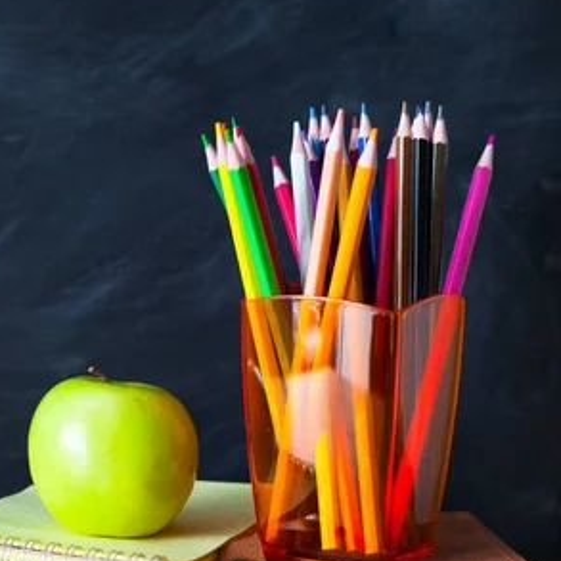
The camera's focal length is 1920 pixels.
Teleop here, how wide is the pink pencil seen at 441,345 so I can set the jaws?
Around 0.6 centimetres
